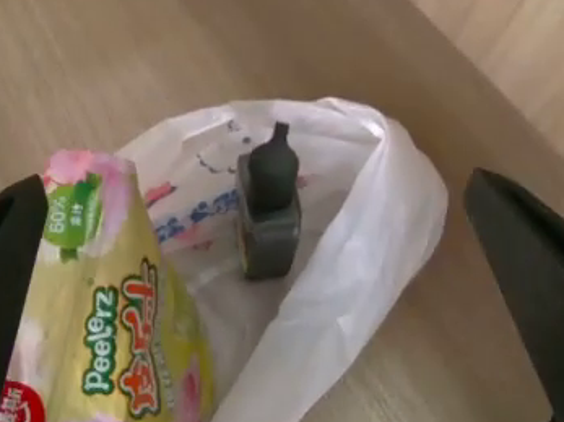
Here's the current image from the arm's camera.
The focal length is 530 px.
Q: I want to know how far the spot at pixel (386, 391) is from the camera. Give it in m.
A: 0.381
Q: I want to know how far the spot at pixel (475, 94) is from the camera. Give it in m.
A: 0.465
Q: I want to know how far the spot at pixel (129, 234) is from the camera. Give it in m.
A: 0.264
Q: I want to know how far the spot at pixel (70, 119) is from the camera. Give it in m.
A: 0.445
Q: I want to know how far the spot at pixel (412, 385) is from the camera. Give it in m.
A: 0.384
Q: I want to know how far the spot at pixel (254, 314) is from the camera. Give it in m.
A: 0.387
